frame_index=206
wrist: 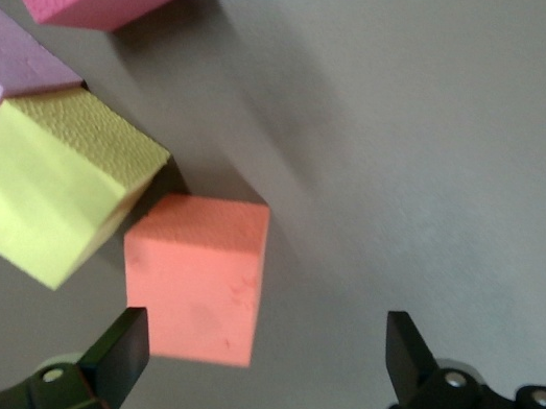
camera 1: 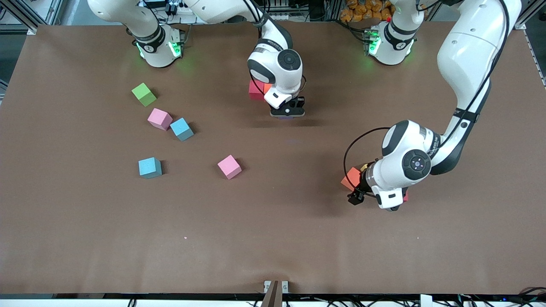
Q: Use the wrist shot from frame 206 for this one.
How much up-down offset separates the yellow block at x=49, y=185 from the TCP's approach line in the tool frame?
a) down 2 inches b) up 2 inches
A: b
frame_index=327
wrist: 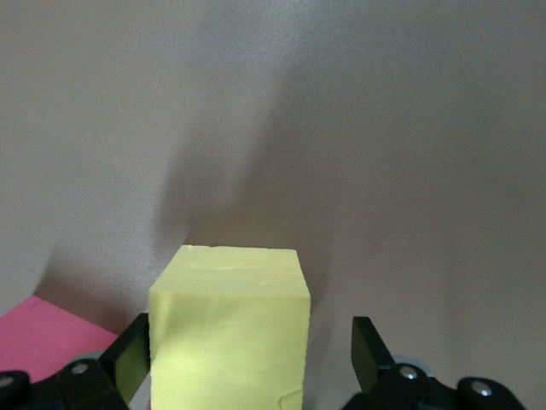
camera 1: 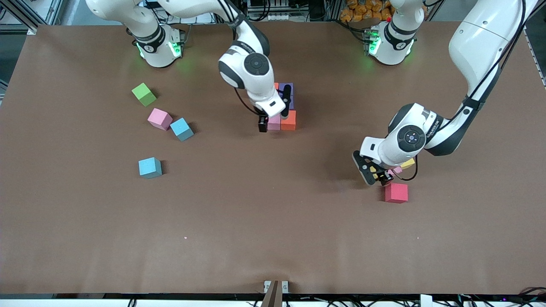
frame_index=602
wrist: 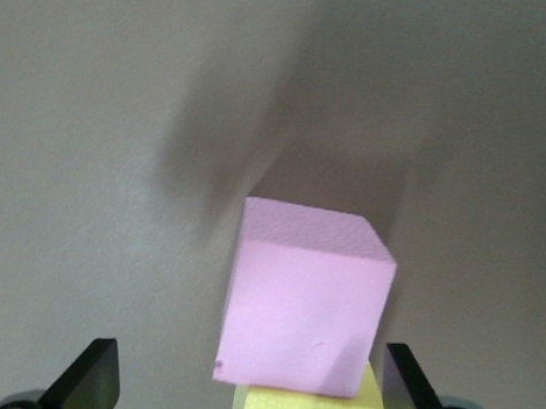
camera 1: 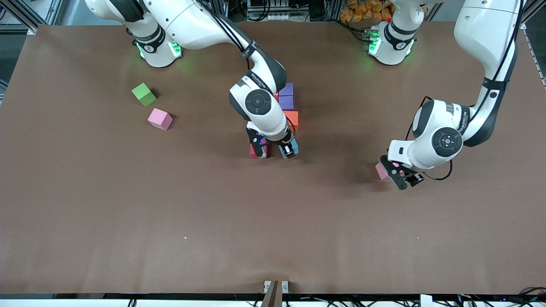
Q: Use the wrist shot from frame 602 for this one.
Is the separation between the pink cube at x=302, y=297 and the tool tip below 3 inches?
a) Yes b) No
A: a
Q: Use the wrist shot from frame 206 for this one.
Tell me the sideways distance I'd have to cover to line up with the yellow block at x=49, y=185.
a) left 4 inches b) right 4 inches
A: a
